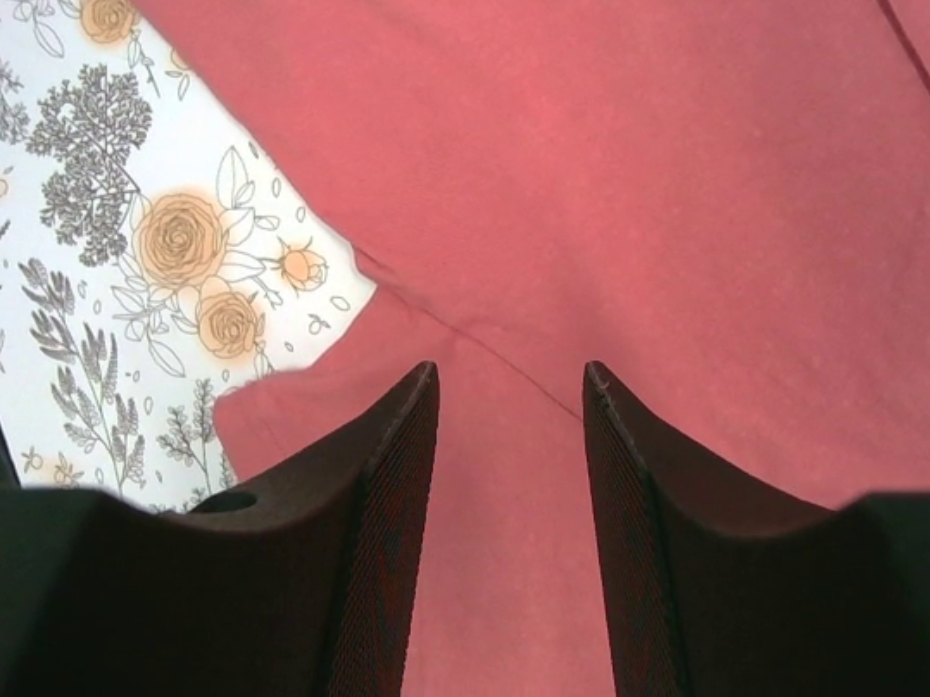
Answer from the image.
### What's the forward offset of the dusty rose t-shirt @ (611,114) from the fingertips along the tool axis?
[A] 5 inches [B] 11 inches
A

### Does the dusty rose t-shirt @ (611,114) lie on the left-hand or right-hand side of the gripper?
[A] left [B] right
B

